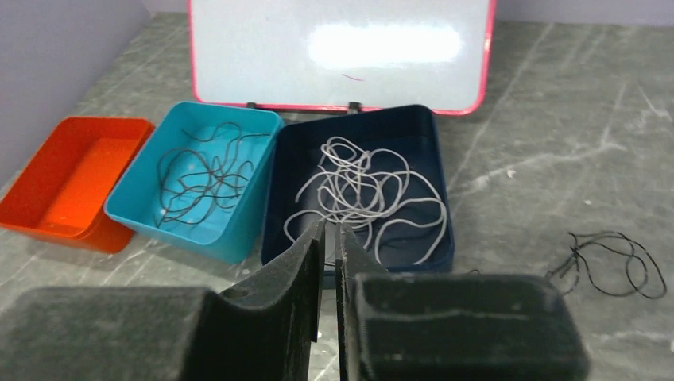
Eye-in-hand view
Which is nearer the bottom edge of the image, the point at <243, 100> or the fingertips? The fingertips are closer to the bottom edge than the point at <243, 100>.
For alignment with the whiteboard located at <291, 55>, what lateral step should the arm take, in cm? Maybe 6.4 cm left.
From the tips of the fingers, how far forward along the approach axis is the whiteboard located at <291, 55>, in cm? About 34.3 cm, forward only.
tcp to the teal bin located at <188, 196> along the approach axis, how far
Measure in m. Roughly 0.210 m.
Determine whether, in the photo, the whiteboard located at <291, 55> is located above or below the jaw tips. In the photo, the whiteboard located at <291, 55> is above the jaw tips.
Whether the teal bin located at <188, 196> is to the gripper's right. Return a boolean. False
